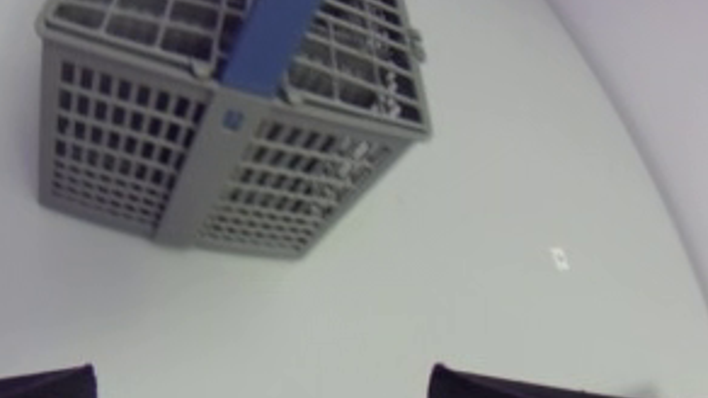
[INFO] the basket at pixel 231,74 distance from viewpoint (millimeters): 171
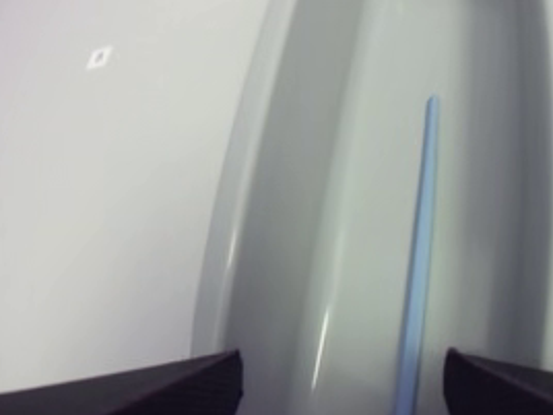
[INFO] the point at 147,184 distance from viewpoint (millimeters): 206
